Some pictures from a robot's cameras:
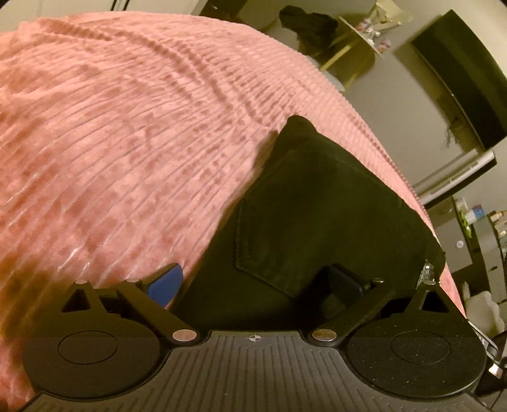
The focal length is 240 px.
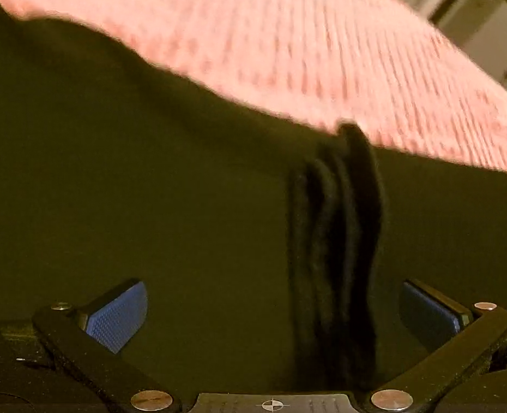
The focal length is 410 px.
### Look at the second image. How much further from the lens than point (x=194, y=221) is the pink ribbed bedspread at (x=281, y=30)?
Roughly 122mm farther from the camera.

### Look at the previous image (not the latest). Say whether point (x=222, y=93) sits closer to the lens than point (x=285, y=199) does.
no

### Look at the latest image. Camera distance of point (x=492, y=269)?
About 249mm from the camera.

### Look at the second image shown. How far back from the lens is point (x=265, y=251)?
About 179mm.

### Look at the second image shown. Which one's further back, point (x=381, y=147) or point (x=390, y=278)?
Point (x=381, y=147) is more distant.

